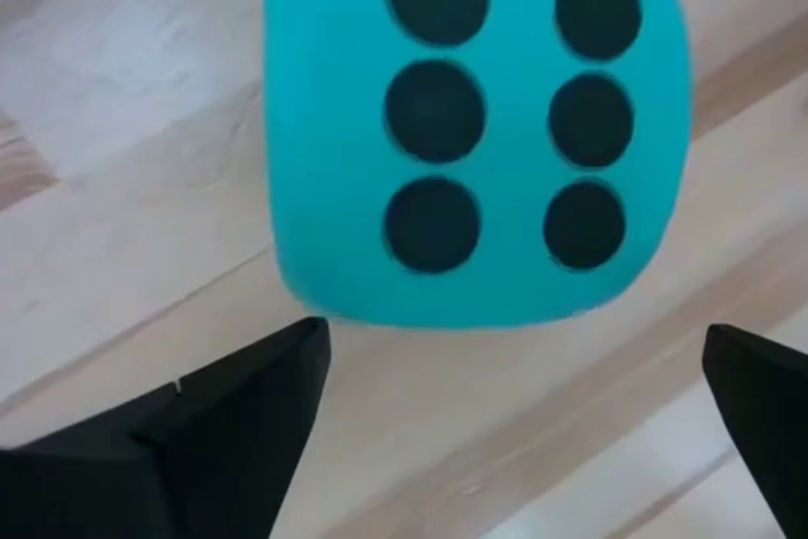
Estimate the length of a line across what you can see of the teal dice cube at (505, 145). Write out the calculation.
Actual size ≈ 7.6 cm
Edges: (268, 145), (686, 145)
Apparent size = 686 - 268 = 418 px
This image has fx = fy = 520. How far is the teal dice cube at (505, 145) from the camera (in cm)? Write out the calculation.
Depth = focal length * actual size / apparent size = 520 * 7.6 / 418 = 9.5 cm
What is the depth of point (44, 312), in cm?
14.4
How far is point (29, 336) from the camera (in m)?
0.144
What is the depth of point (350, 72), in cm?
8.1
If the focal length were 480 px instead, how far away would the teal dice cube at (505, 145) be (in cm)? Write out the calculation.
Depth = focal length * actual size / apparent size = 480 * 7.6 / 418 = 8.7 cm
